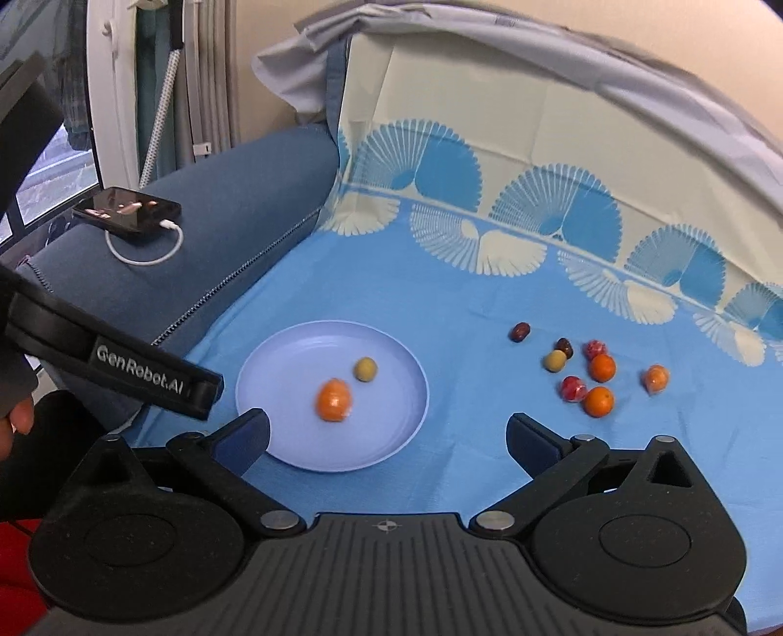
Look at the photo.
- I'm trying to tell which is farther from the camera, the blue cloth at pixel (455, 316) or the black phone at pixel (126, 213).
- The blue cloth.
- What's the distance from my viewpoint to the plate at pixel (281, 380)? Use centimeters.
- About 39.0 cm.
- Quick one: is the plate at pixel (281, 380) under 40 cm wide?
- Yes.
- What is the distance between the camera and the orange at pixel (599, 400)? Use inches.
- About 15.1 in.
